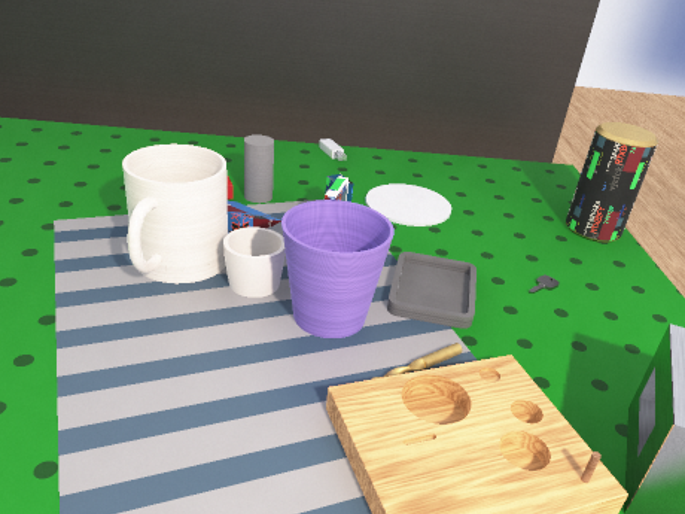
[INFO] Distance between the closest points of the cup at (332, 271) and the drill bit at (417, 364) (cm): 6
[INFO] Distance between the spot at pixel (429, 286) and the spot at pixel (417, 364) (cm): 12
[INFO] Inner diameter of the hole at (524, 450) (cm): 3
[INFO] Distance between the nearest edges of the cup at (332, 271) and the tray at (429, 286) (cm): 2
